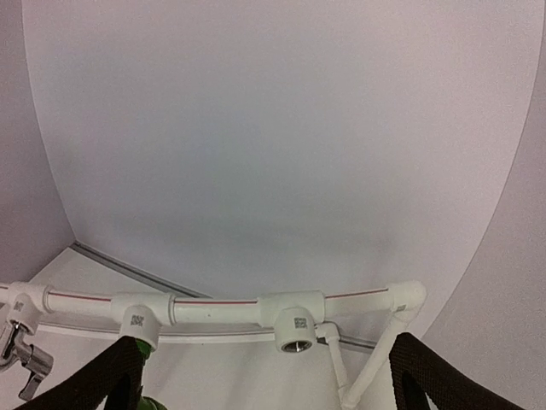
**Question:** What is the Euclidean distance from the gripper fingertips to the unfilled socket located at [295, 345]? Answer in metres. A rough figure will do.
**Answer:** 0.17

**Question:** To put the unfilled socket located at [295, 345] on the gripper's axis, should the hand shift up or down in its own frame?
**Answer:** down

